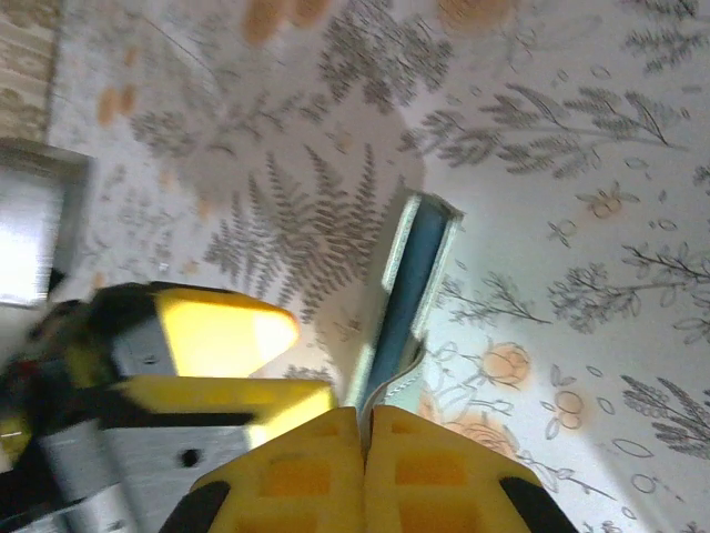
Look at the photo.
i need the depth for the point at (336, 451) Approximately 7.2 cm.
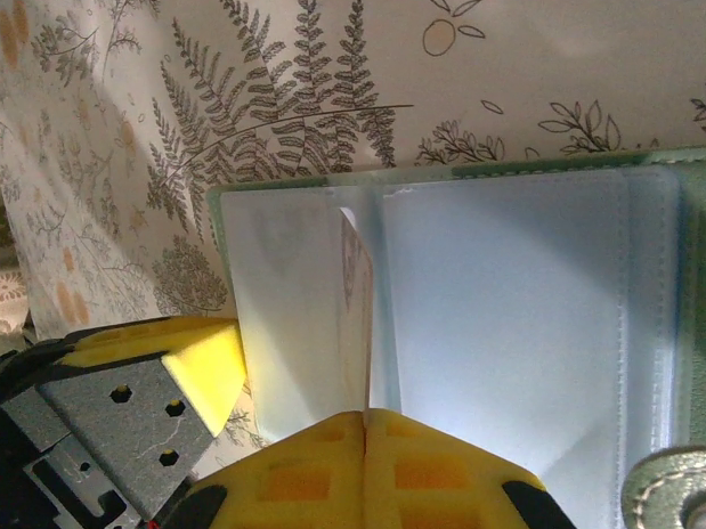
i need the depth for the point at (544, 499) Approximately 5.9 cm.
